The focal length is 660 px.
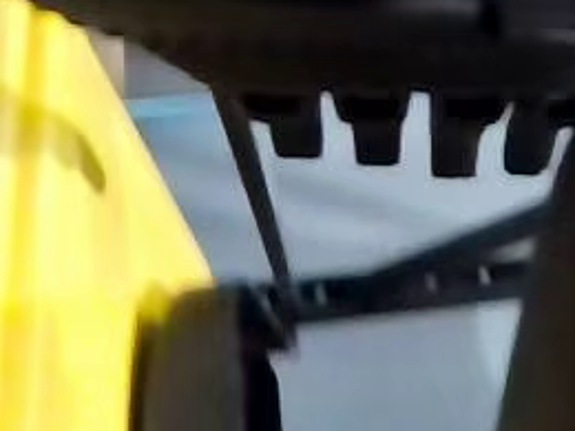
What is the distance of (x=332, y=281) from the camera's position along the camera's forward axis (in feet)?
2.170

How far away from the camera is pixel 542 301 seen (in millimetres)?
63

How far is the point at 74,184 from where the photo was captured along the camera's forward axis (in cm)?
22.3

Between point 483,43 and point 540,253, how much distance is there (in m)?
0.023

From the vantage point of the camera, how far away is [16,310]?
0.180m

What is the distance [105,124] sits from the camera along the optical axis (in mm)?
265

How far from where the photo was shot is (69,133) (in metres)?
0.225

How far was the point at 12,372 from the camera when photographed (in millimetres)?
173

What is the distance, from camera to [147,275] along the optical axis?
0.300 metres

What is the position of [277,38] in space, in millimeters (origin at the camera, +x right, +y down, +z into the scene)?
(-1, -15, 58)

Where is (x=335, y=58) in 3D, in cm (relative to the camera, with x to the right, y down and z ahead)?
(0.5, -1.4, 6.1)

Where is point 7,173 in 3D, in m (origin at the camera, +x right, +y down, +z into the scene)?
(-0.074, -0.010, 0.195)

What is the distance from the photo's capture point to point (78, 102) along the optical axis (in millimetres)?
236

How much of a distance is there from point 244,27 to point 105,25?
0.040 ft
